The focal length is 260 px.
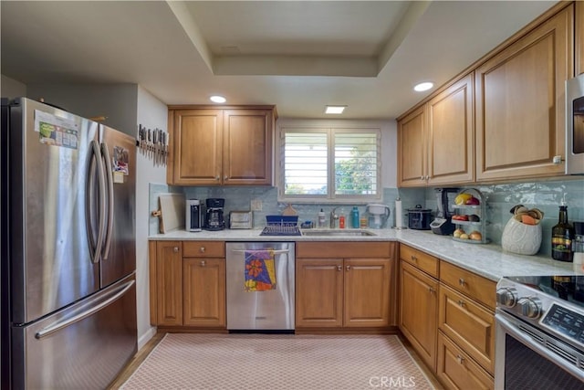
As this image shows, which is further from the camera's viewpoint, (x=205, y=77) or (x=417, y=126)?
(x=417, y=126)

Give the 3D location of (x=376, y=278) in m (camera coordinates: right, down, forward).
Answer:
(0.74, 0.72, 2.31)

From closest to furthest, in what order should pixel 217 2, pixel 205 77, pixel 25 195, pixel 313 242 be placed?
pixel 25 195, pixel 217 2, pixel 205 77, pixel 313 242

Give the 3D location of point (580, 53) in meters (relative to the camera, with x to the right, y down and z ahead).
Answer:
(1.23, -0.60, 1.12)

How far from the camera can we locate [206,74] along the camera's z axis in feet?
6.30

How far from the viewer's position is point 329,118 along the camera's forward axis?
2.98 meters

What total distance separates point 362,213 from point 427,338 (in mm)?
1446

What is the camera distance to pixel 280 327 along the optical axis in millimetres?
2328

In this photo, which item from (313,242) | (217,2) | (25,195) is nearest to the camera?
(25,195)

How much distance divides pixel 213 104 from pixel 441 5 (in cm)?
201

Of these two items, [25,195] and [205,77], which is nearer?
[25,195]

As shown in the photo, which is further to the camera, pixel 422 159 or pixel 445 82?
pixel 422 159

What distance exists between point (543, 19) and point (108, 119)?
9.22ft

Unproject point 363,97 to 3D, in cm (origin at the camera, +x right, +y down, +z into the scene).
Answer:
(63, -86, 233)

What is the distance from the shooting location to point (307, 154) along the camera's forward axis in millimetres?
3010

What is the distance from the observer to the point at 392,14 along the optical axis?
1.50 meters

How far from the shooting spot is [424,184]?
7.95 ft

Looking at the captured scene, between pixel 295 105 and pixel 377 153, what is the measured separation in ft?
3.68

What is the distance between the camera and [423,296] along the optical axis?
1.86 metres

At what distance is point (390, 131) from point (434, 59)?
1.38 metres

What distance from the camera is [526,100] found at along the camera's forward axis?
1376 millimetres

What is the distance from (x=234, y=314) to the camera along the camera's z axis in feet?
7.61

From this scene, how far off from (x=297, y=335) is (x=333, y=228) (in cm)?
114
